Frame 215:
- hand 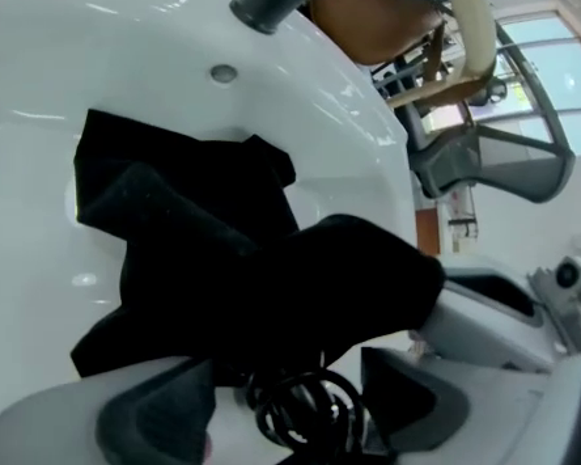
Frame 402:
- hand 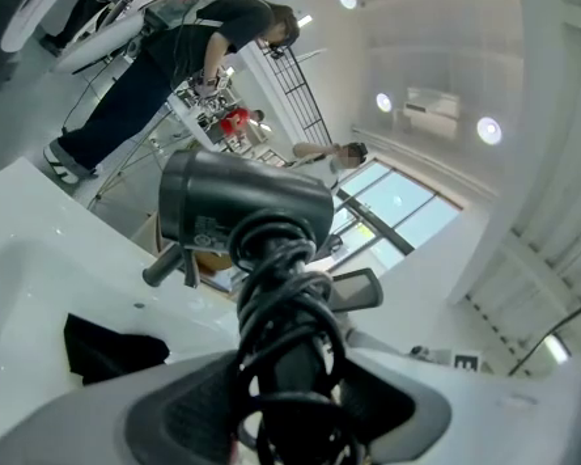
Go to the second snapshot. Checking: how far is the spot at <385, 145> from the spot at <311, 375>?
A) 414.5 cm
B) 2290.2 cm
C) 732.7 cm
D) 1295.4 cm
C)
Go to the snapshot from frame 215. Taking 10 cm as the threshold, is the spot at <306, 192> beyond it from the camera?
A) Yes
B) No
A)
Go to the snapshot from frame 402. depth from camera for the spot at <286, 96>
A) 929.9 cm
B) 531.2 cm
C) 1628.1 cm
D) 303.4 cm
B)
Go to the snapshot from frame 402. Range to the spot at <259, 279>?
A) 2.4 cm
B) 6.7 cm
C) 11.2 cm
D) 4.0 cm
C)
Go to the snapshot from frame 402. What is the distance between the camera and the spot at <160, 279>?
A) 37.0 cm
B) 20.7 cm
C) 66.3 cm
A)
